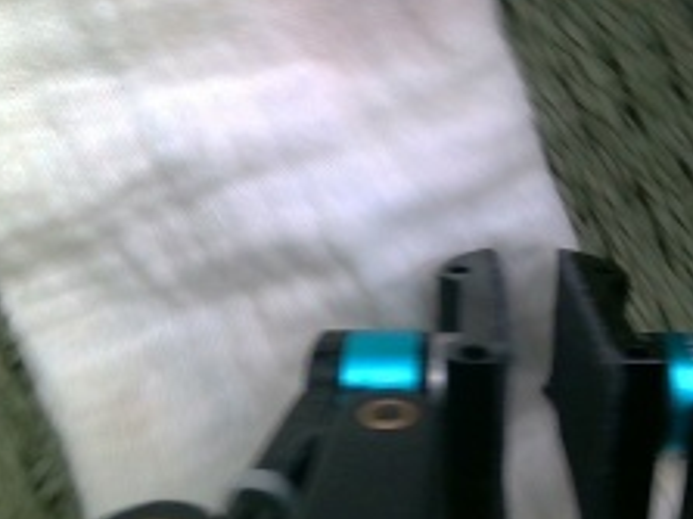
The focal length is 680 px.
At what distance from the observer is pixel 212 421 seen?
0.119 meters

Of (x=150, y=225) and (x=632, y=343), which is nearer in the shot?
(x=632, y=343)

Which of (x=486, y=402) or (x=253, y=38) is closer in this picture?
(x=486, y=402)

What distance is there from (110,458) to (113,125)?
5.4 cm

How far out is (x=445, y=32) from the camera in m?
0.117

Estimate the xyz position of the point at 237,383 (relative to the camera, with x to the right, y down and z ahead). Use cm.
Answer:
(-1.8, 2.1, 11.9)

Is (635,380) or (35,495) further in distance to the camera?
(35,495)

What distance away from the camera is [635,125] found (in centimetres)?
11.8

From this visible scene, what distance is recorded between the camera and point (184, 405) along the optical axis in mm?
119

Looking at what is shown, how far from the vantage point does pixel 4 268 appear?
11.7 cm

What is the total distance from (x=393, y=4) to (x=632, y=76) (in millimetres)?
45

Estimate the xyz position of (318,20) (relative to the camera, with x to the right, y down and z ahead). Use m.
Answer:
(-0.004, -0.040, 0.117)

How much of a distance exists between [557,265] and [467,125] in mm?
30

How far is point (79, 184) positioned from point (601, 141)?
0.089 m

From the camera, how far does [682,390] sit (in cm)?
7.1

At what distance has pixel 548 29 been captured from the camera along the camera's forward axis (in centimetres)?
11.7

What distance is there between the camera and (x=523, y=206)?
0.118 metres

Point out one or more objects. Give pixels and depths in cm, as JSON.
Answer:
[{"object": "white cloth", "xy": [206, 138], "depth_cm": 11.7}]
